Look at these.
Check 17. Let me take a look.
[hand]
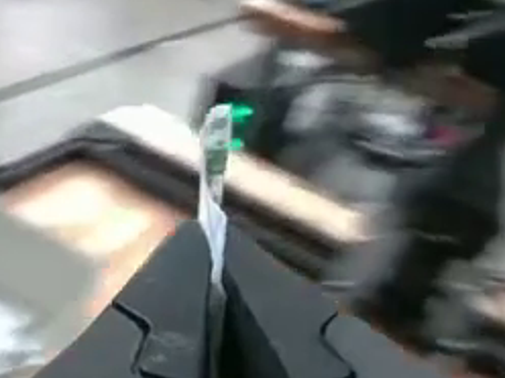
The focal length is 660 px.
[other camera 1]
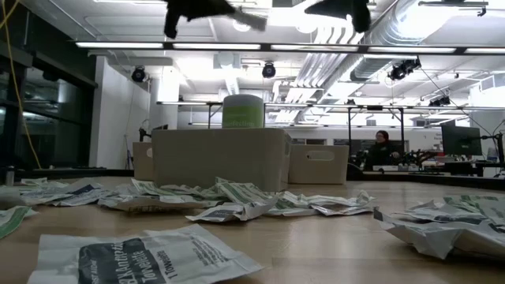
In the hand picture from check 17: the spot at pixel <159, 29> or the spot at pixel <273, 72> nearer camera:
the spot at pixel <273, 72>
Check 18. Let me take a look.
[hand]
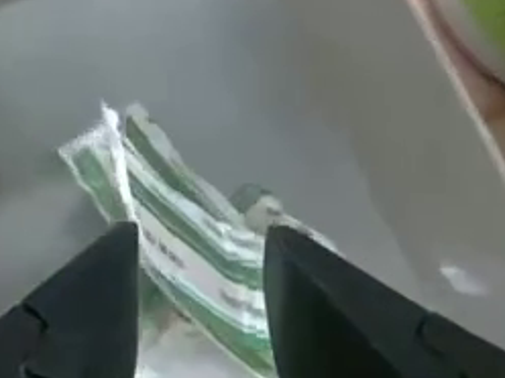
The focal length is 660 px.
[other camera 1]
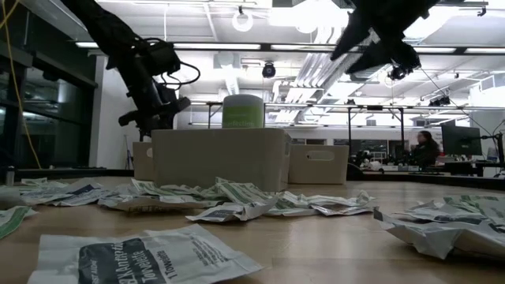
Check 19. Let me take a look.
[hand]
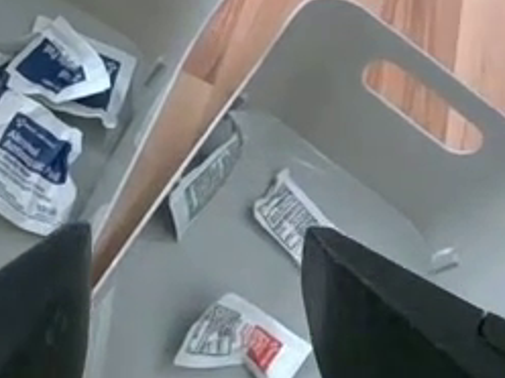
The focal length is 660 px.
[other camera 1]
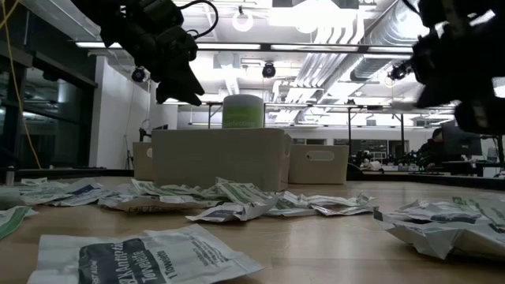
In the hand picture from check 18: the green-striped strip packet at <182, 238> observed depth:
170 mm
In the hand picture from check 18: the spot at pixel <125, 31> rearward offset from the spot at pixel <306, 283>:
108 mm
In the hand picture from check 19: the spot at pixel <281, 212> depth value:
308 mm
